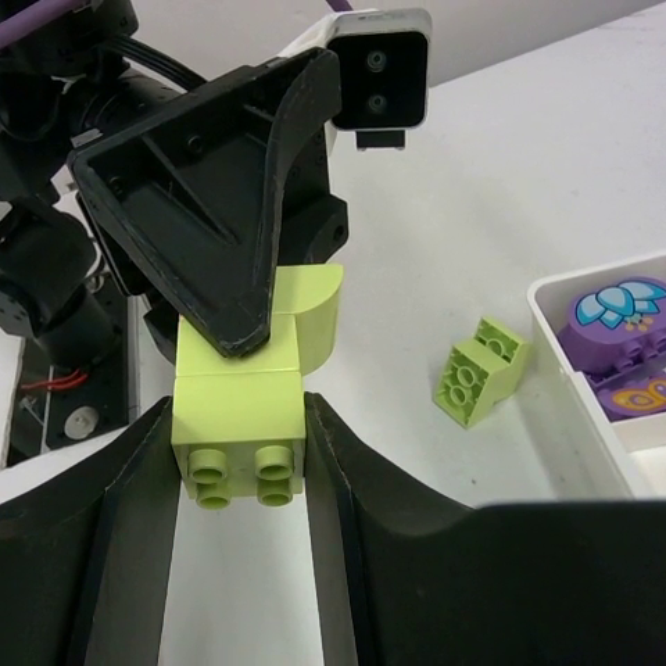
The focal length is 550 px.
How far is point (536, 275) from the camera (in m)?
0.414
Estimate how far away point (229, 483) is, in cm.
13.6
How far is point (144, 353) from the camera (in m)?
0.485
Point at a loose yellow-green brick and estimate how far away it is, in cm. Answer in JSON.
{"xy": [482, 372], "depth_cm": 32.8}
